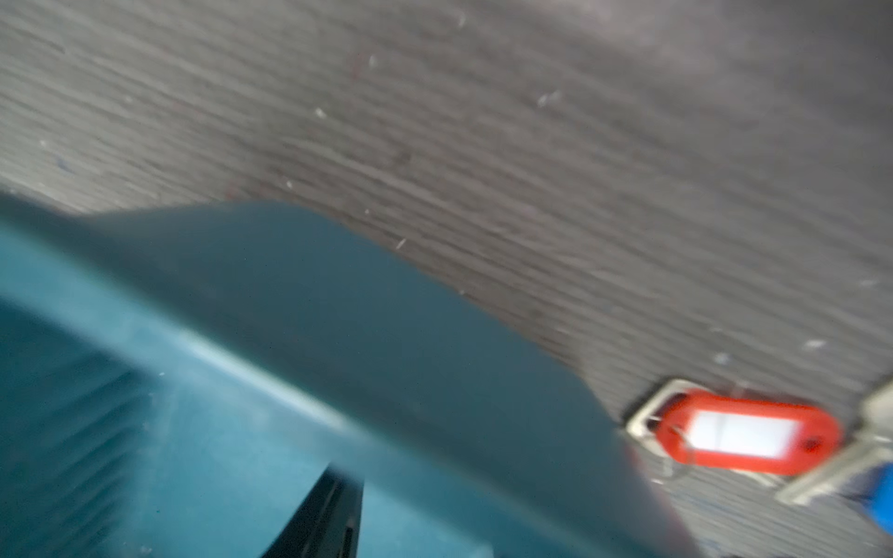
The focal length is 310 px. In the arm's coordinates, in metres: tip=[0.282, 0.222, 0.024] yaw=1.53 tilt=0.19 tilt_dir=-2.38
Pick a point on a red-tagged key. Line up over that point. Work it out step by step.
Red-tagged key: at (744, 431)
Going straight down, the gripper lands at: (440, 425)
Gap right in the image: about 0.088 m
Gap up in the image: about 0.013 m
Image right, in the arm's axes = (cos(yaw), sin(yaw)) = (cos(1.53), sin(1.53)) = (0.041, 0.999)
Image up, in the arm's axes = (-sin(yaw), cos(yaw)) = (-0.999, 0.041)
Move = gap right * image right + gap up * image up = 0.088 * (0.041, 0.999) + 0.013 * (-0.999, 0.041) = (-0.009, 0.088) m
Target = tip + move = (0.282, 0.222) + (-0.009, 0.088) = (0.273, 0.310) m
Length of the move = sqrt((-0.009)^2 + 0.088^2) = 0.088 m
Already lined up (within 0.02 m)? 0.088 >= 0.02, so no
